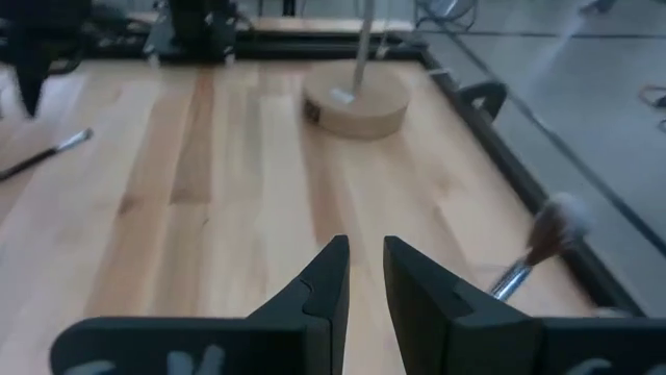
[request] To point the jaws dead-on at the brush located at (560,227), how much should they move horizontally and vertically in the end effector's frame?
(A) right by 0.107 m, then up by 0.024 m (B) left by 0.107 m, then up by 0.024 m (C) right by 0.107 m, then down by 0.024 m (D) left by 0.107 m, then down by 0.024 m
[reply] C
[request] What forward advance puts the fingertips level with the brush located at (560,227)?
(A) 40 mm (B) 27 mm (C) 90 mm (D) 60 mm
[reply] D
